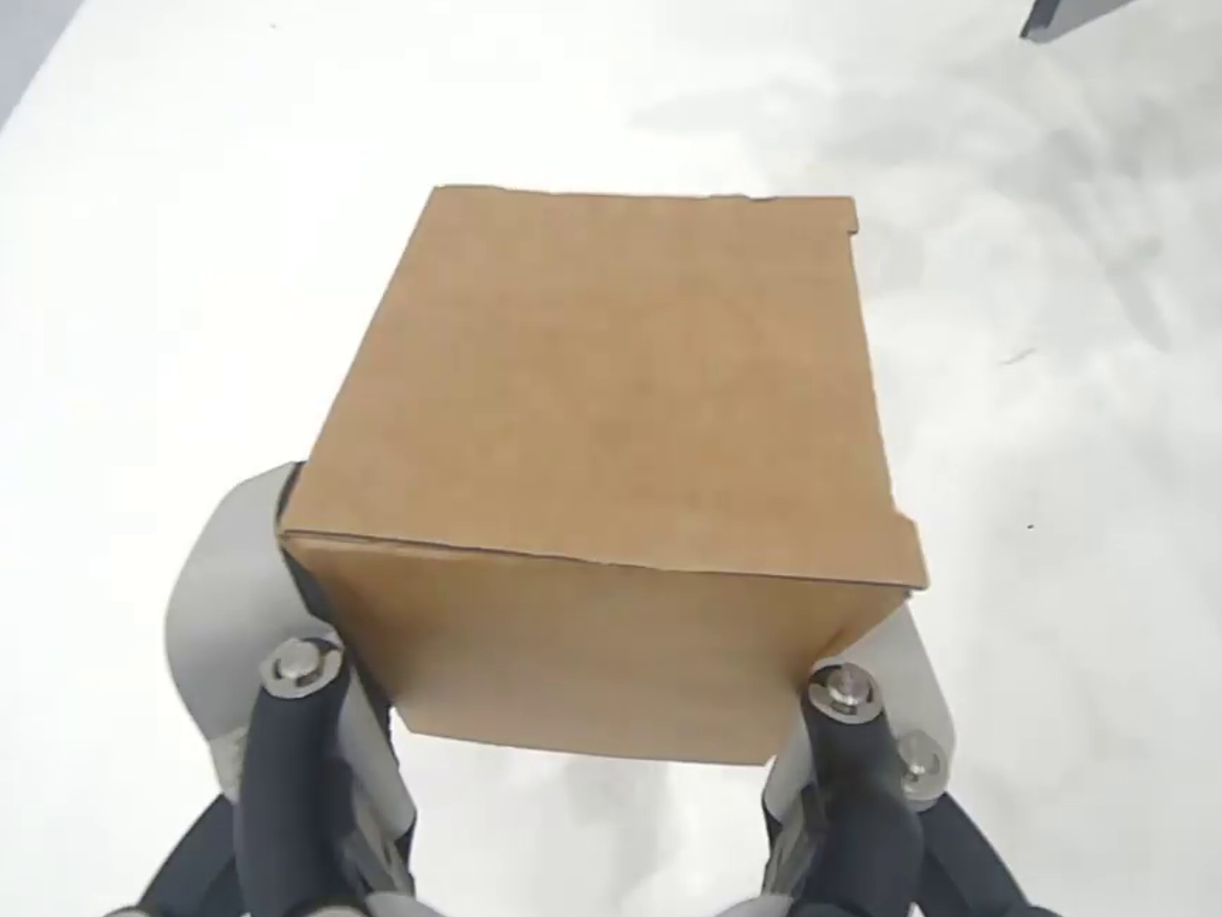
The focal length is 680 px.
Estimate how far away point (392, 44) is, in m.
0.302
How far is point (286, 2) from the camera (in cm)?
31.1
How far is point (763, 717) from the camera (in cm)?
11.1
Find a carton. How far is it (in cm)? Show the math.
Location: (605, 448)
Opposite edges: (303, 466), (890, 484)
Size in pixels = √((890 - 303)² + (484 - 466)²) = 587 px
Real size ≈ 7.5 cm
Depth = focal length · real size / size in pixels = 680 · 7.5 / 587 = 8.7 cm
